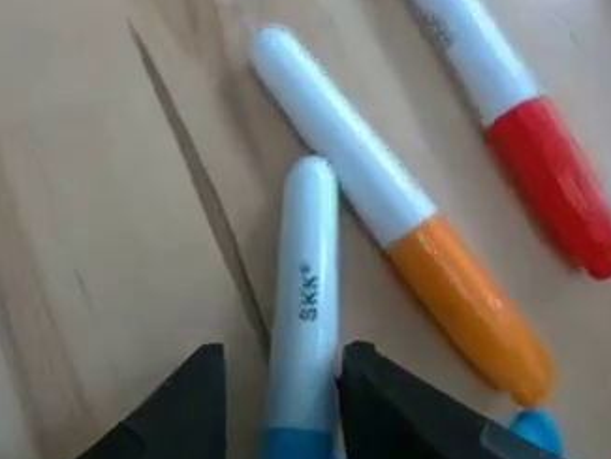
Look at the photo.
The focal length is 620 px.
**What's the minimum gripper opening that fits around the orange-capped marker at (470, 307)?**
1.2 cm.

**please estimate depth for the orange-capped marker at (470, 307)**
11.2 cm.

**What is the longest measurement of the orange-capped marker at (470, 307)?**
8.9 cm.

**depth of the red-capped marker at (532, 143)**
12.3 cm.

